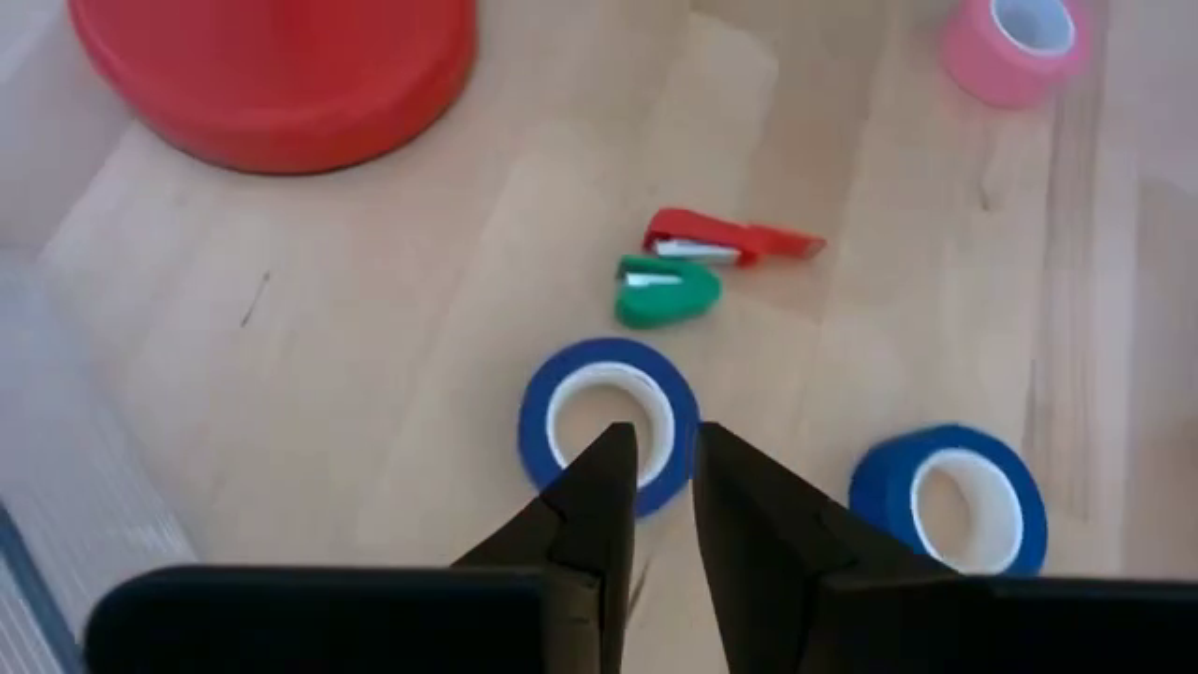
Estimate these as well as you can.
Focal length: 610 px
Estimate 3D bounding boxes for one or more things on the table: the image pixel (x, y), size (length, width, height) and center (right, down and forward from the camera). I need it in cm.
green plastic clip: [654, 293], [3.8, 2.4, 1.6], [2.6, -1.6, 23.9] cm
red plastic clip: [674, 233], [7.3, 1.8, 1.7], [5.5, -3.6, 24.9] cm

